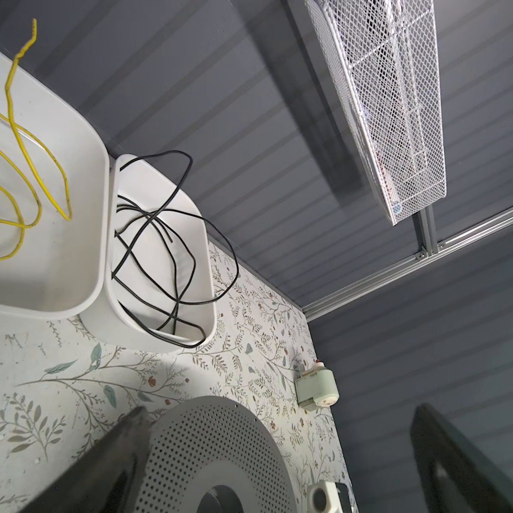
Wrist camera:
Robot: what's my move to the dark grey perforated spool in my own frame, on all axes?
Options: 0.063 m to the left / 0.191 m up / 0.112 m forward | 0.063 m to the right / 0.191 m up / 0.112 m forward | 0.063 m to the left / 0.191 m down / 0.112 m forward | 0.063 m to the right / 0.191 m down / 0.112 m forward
0.063 m to the left / 0.191 m down / 0.112 m forward
